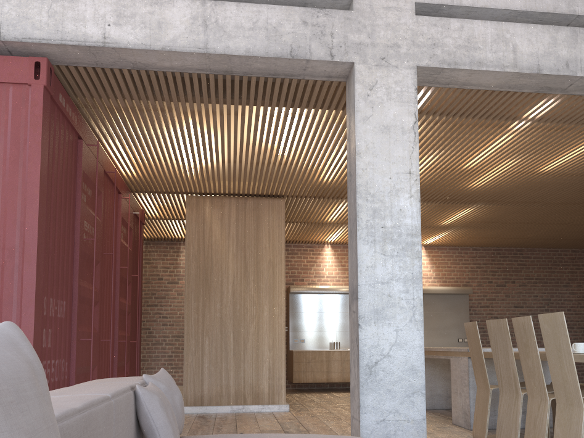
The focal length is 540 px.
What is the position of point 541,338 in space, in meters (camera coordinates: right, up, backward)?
(5.91, -2.80, -12.44)

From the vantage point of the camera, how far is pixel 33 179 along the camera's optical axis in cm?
421

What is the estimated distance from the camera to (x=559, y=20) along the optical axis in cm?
505

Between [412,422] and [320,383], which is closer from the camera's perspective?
[412,422]

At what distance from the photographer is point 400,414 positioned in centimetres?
399

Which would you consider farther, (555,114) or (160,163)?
(160,163)

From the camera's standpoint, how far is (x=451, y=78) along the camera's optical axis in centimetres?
488

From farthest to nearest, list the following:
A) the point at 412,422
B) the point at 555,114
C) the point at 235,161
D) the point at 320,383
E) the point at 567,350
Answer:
the point at 320,383
the point at 235,161
the point at 555,114
the point at 412,422
the point at 567,350

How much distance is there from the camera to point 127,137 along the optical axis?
629cm

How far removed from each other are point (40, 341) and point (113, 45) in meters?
2.34

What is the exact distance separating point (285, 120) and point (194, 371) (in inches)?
155

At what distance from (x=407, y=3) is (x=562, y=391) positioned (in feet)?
11.0

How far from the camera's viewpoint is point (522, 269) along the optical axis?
12.8 meters

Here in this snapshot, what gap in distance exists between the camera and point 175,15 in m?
4.53

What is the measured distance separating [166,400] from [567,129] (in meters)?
5.40

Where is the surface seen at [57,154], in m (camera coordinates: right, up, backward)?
(-1.99, 0.53, -4.73)

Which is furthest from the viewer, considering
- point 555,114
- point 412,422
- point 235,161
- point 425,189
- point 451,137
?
point 425,189

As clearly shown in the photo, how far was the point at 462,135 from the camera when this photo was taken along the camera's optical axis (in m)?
6.13

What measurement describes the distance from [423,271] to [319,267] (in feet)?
8.00

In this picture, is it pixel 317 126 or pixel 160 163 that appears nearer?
pixel 317 126

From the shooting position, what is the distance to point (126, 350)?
6.80m

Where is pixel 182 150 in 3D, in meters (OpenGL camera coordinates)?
(-1.31, 0.81, -6.71)

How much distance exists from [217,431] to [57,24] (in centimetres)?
421
